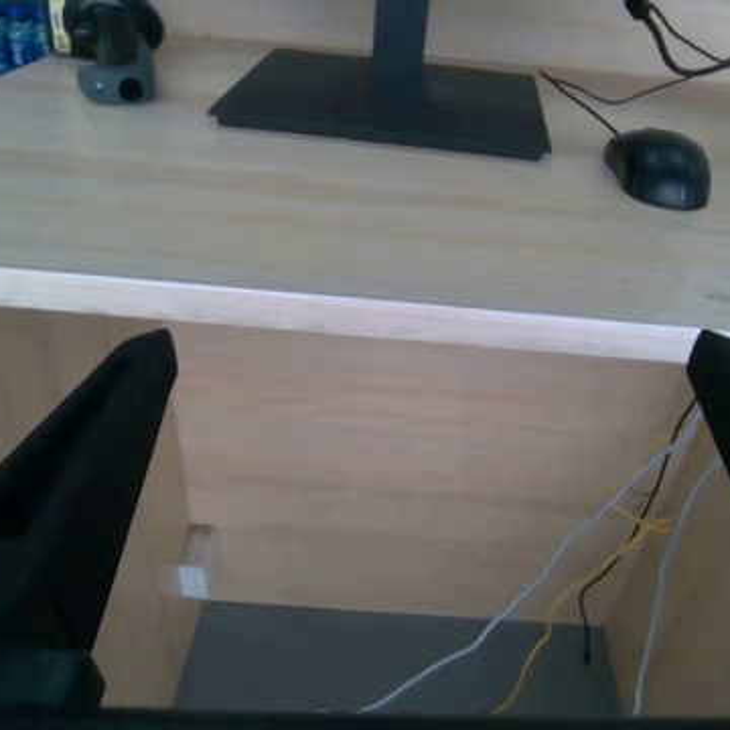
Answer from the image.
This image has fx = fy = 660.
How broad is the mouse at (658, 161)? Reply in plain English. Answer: roughly 2.4 inches
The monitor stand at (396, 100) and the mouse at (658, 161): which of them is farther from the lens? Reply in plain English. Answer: The monitor stand, by depth.
